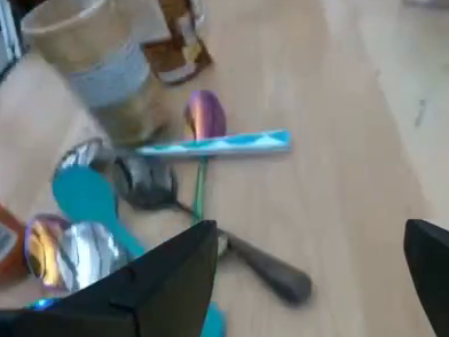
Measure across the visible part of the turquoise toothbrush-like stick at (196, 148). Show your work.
Actual size ≈ 10.9 cm
Edges: (141, 154), (289, 140)
Size in pixels = √((289 - 141)² + (154 - 140)²) = 149 px
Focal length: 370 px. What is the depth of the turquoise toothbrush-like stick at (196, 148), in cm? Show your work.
Distance = focal length × actual size / size in pixels = 370 × 10.9 / 149 = 27.1 cm
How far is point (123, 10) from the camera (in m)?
0.304
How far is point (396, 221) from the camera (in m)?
0.208
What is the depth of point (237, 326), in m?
0.189
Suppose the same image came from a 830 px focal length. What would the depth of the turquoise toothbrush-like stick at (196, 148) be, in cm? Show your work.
Distance = focal length × actual size / size in pixels = 830 × 10.9 / 149 = 60.7 cm
